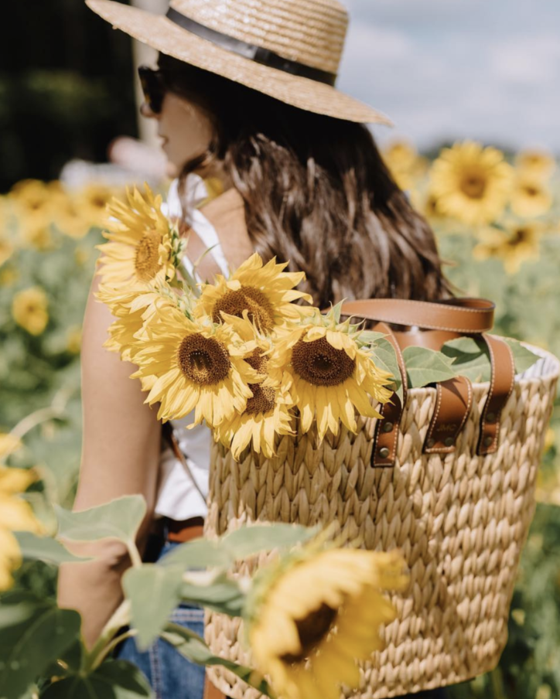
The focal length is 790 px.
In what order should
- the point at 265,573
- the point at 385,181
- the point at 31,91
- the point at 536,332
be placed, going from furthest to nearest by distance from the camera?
the point at 31,91 > the point at 536,332 > the point at 385,181 > the point at 265,573

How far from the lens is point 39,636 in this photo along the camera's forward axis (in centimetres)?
46

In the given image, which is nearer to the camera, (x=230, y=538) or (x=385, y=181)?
(x=230, y=538)

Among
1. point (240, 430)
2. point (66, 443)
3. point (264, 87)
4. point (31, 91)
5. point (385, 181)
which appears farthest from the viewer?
point (31, 91)

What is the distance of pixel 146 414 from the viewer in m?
0.90

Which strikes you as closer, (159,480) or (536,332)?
(159,480)

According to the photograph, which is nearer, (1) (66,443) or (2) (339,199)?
(2) (339,199)

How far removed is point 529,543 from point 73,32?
16.8 m

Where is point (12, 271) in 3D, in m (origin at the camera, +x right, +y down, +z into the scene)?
(-1.13, -0.33, 3.35)

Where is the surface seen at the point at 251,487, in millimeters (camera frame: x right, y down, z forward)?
(-27, 130, 741)

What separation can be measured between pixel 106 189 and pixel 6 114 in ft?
36.5

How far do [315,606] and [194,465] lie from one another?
572 millimetres

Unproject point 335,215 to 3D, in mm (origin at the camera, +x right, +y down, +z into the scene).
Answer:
(74, -179, 1055)

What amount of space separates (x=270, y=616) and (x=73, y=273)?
3133 mm

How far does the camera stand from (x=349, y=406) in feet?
2.29

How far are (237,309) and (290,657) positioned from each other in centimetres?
32

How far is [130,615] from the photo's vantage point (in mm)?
469

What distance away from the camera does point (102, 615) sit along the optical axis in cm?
94

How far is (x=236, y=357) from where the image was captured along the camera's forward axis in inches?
27.2

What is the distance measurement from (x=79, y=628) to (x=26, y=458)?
1.12m

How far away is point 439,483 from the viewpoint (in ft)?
2.63

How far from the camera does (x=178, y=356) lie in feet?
2.33

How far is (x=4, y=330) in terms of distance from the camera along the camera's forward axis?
3.25 metres
